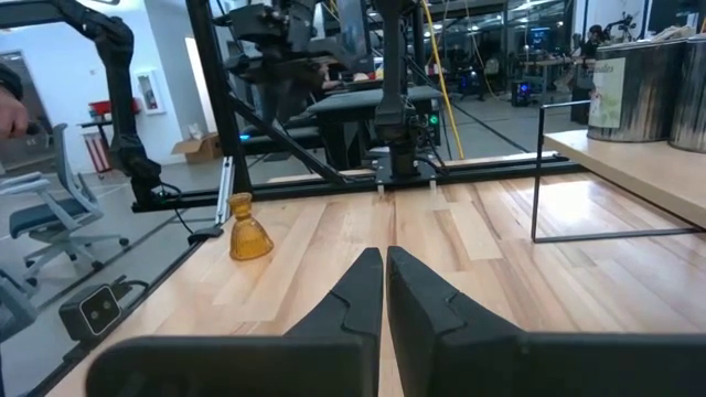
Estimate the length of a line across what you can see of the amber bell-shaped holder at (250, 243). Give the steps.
Real size ≈ 9.8 cm
Opposite edges: (250, 194), (251, 258)
Apparent size = sqrt((251 - 250)^2 + (258 - 194)^2) = 64 px
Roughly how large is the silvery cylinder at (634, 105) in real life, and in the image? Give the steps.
Real size ≈ 9.0 cm
Opposite edges: (630, 141), (641, 43)
Apparent size = sqrt((641 - 630)^2 + (141 - 43)^2) = 99 px
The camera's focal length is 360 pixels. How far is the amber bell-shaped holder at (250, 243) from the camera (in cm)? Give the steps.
Depth = focal length * real size / apparent size = 360 * 9.8 / 64 = 55.1 cm
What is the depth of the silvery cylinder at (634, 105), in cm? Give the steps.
Depth = focal length * real size / apparent size = 360 * 9.0 / 99 = 32.7 cm
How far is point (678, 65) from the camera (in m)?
0.314
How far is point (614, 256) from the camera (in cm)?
42.5
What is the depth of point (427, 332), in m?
0.065
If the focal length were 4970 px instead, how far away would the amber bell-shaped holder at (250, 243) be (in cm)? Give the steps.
Depth = focal length * real size / apparent size = 4970 * 9.8 / 64 = 761.0 cm
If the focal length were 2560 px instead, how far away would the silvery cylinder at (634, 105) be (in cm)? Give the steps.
Depth = focal length * real size / apparent size = 2560 * 9.0 / 99 = 232.7 cm
